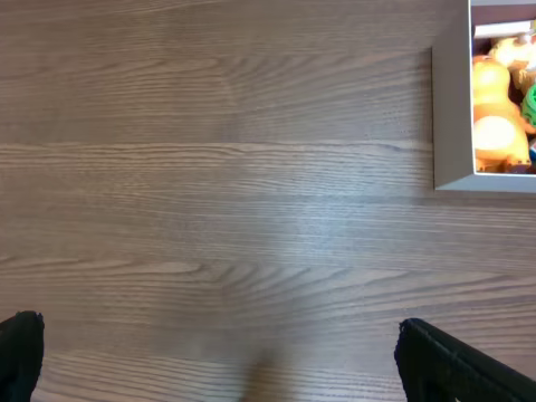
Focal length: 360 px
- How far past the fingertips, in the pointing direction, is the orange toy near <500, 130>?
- around 303 millimetres
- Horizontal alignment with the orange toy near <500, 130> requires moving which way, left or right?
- right
